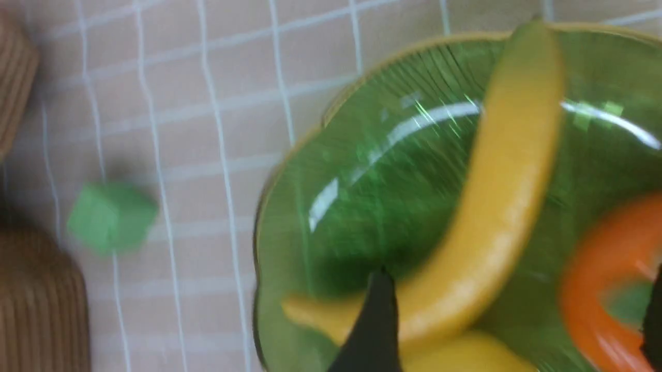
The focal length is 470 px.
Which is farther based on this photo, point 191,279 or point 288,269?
point 191,279

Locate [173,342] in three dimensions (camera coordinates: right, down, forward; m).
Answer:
(-0.115, 0.102, 0.324)

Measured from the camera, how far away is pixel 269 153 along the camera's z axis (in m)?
0.287

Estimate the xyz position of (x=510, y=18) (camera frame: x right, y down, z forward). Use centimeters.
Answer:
(8.4, -8.7, 23.4)

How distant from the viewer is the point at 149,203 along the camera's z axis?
32.0 centimetres

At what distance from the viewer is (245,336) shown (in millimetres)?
305

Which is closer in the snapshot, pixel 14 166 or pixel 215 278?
pixel 215 278

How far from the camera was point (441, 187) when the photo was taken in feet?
0.800

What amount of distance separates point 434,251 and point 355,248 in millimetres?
43

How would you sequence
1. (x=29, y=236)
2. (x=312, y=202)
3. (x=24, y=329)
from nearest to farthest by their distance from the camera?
(x=312, y=202), (x=24, y=329), (x=29, y=236)

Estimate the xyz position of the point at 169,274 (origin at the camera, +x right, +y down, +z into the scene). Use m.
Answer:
(-0.117, 0.055, 0.321)

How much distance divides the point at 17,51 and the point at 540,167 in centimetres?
32.2

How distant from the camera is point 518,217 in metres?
0.187

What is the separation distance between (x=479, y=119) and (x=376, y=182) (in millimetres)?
60

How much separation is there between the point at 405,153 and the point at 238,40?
13.0 centimetres

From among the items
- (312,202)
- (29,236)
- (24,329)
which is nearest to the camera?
(312,202)

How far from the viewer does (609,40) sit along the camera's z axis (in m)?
0.190

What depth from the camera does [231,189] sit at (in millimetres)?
299

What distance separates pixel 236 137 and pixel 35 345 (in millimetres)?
186

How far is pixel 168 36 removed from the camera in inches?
12.09

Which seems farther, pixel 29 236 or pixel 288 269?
pixel 29 236

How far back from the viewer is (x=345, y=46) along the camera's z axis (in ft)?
0.869

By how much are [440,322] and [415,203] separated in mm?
69
